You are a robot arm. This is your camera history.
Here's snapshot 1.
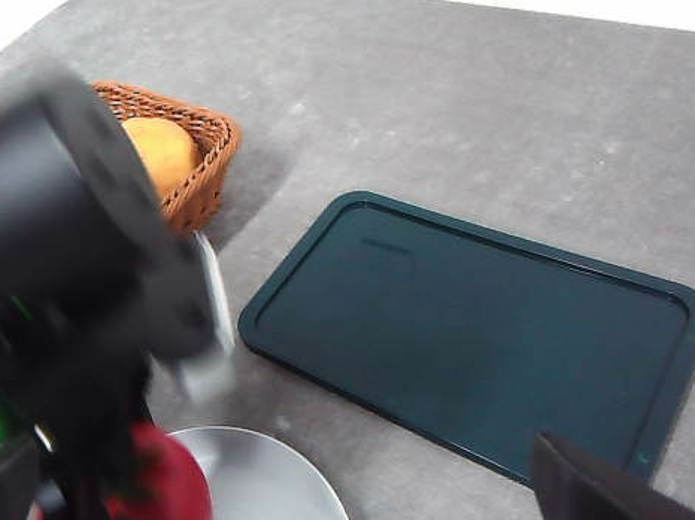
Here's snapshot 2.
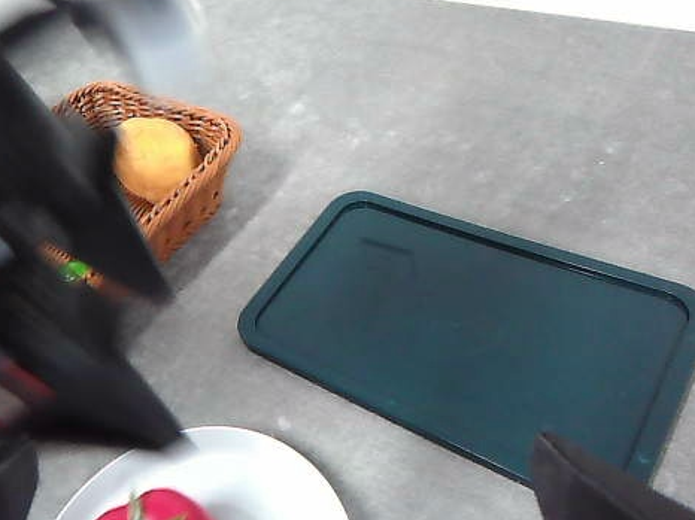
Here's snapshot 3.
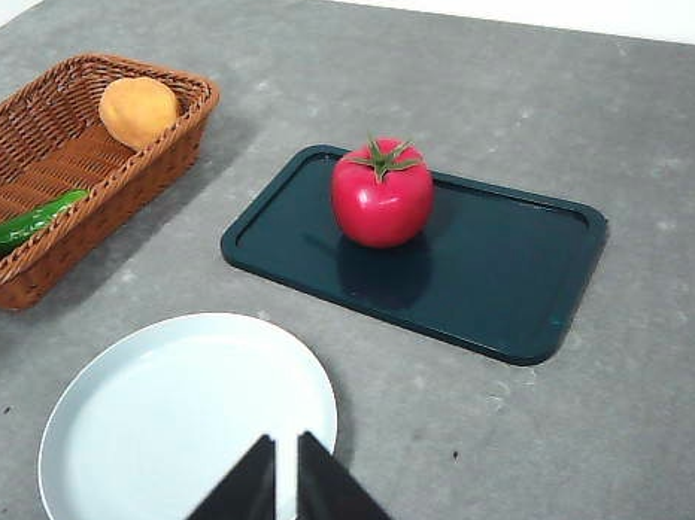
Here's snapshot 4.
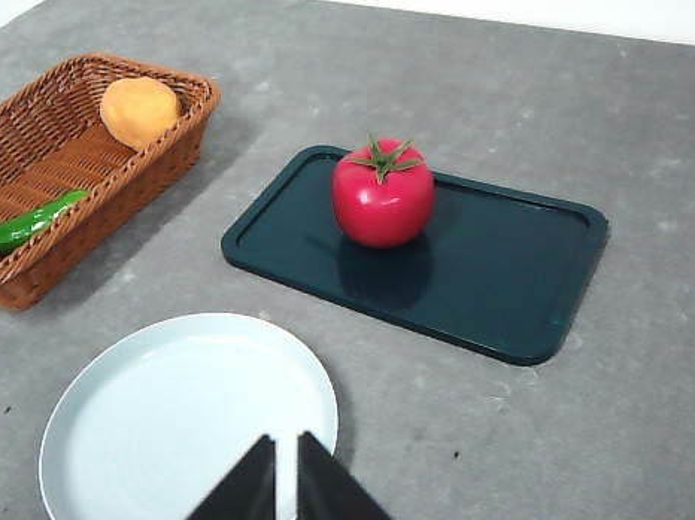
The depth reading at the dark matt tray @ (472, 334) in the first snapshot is seventeen inches.
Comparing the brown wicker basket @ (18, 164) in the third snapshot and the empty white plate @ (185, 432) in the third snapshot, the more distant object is the brown wicker basket.
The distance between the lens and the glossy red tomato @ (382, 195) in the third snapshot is eighteen inches.
